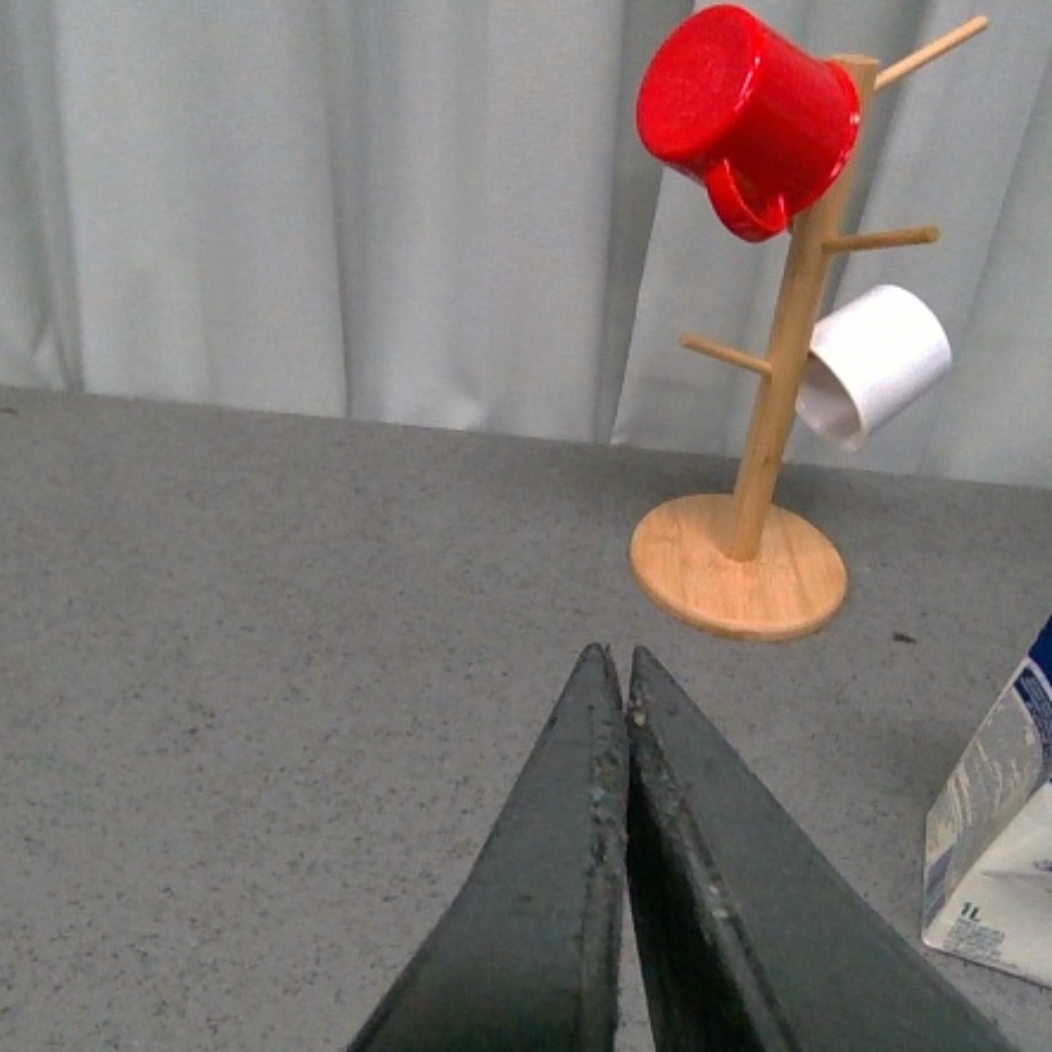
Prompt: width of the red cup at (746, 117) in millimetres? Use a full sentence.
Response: Side to side, the width of the red cup at (746, 117) is about 93 mm.

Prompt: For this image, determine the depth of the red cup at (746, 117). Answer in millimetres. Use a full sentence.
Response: As far as I can tell, the red cup at (746, 117) is 374 mm from the camera.

